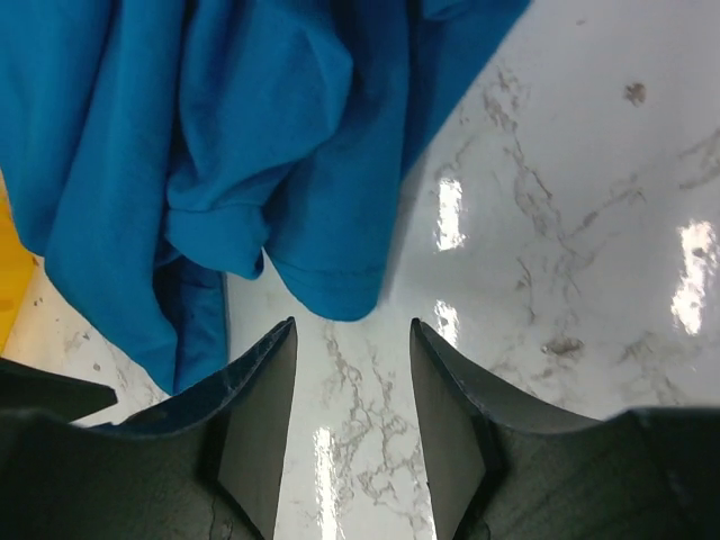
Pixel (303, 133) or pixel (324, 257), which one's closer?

Pixel (303, 133)

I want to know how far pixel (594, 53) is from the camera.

5.1 inches

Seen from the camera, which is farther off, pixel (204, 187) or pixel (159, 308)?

Pixel (159, 308)

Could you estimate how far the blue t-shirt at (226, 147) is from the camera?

6.3 inches

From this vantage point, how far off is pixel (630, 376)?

5.6 inches

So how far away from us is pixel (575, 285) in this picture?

5.8 inches

